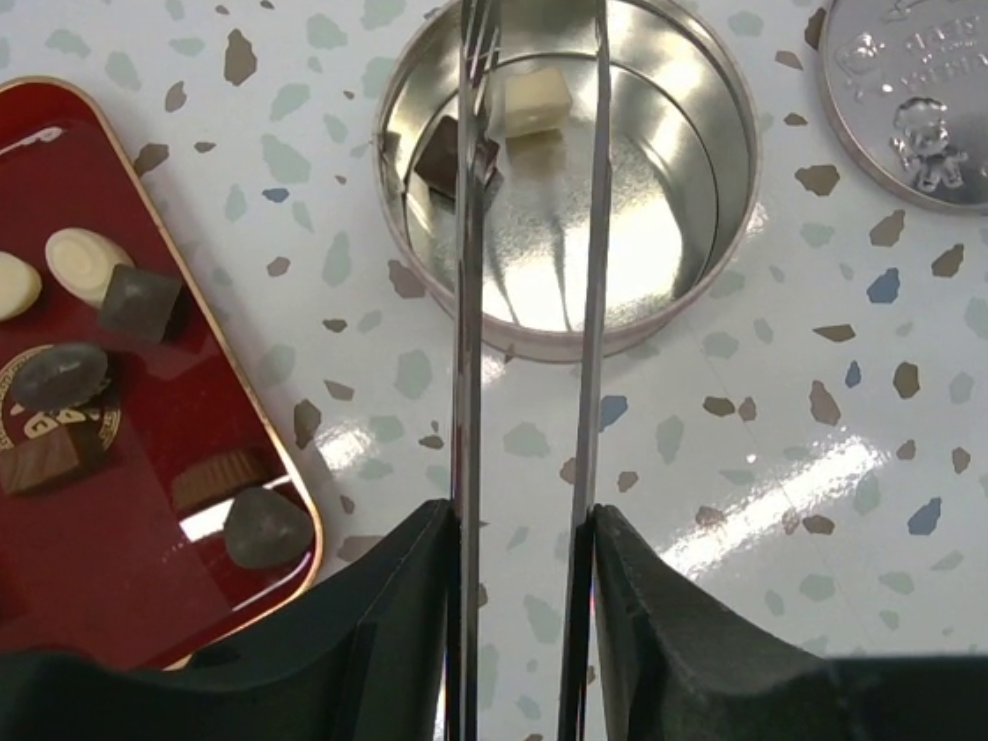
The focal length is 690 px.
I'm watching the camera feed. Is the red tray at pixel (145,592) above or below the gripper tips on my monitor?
Below
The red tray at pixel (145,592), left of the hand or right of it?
Left
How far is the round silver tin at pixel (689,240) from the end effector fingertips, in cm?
18.9 centimetres
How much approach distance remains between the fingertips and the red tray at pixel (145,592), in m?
0.050 metres
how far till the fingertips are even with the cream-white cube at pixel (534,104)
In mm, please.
203 millimetres
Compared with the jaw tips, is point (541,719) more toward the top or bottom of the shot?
Bottom
